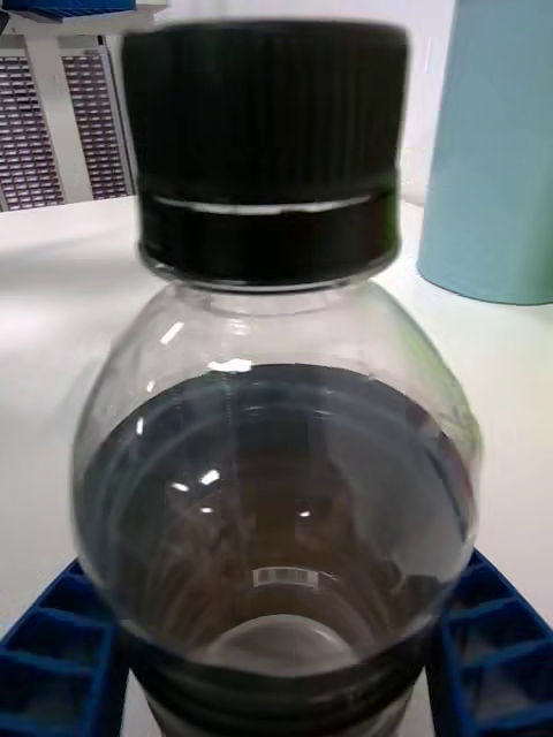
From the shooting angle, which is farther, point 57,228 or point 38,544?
point 57,228

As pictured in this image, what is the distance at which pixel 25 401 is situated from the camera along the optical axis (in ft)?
0.97

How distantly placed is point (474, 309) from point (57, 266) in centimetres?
42.9

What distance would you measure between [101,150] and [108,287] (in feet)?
5.53

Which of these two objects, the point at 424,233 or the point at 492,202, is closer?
the point at 492,202

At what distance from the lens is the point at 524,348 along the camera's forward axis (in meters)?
0.34

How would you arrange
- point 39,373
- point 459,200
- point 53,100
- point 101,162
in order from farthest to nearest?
point 101,162
point 53,100
point 459,200
point 39,373

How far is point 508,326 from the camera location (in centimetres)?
36.7

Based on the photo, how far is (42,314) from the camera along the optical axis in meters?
0.40

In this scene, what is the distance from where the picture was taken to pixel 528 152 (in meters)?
0.33

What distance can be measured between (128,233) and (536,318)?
0.48 meters

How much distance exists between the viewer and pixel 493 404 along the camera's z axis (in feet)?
0.93

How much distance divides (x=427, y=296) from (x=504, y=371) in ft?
0.41

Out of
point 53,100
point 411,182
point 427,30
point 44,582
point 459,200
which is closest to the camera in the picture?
point 44,582

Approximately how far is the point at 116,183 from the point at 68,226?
1439 mm

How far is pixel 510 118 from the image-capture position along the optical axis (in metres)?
0.33

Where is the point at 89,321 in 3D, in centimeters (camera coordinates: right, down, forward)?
(-15.6, -4.3, 38.7)

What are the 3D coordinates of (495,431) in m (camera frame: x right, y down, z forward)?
(0.131, 0.035, 0.263)

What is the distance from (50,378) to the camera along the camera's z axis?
319mm

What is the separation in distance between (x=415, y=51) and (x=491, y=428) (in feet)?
1.85

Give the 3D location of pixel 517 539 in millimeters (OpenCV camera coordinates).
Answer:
(112, 76, 204)

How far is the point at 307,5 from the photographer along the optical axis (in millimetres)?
766

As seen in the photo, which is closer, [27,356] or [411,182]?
[27,356]
